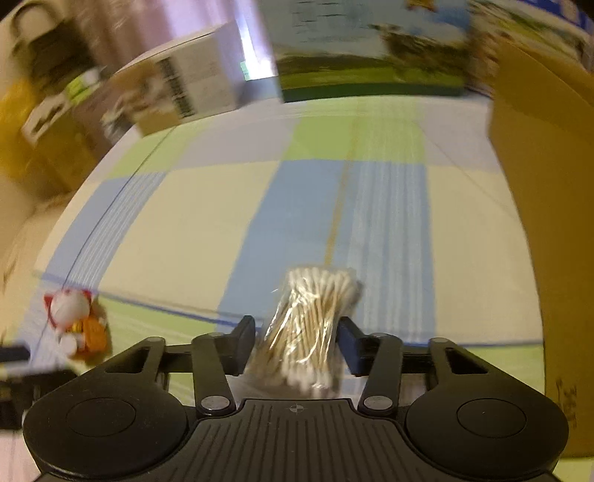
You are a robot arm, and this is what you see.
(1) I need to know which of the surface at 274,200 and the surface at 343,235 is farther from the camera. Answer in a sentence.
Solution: The surface at 274,200 is farther.
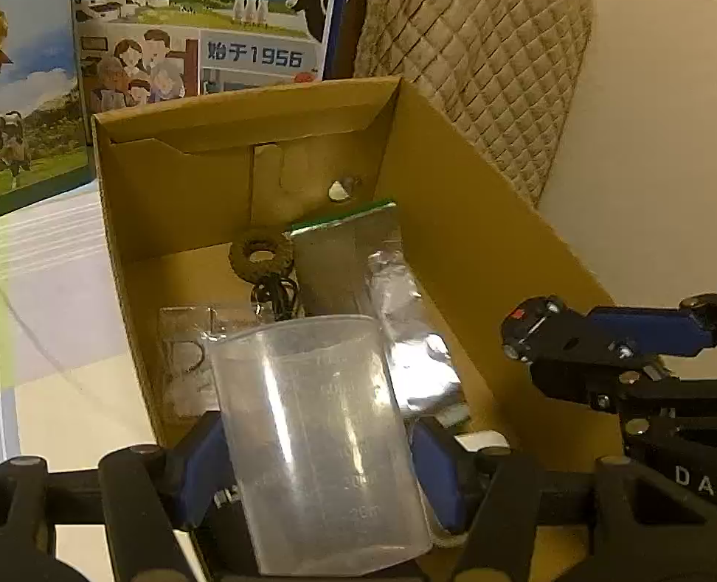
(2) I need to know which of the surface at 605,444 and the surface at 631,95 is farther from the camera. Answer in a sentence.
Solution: The surface at 631,95 is farther.
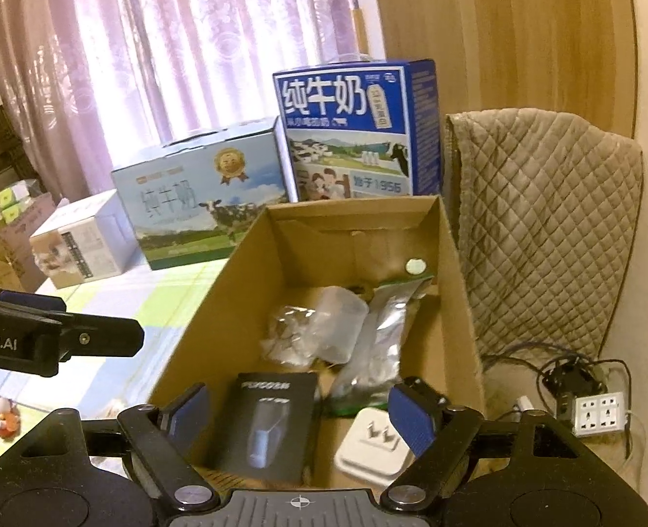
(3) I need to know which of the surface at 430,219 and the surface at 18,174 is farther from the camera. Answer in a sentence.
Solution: The surface at 18,174 is farther.
